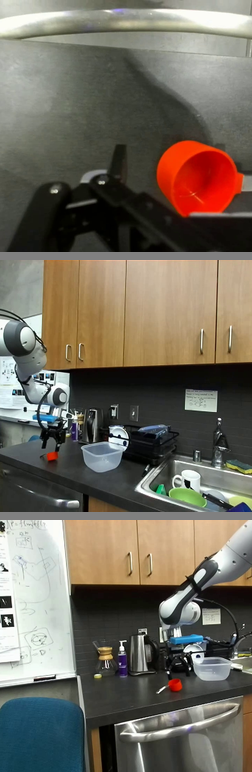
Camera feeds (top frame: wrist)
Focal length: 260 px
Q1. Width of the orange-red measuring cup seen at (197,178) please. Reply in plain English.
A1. It's about 5.3 centimetres across.

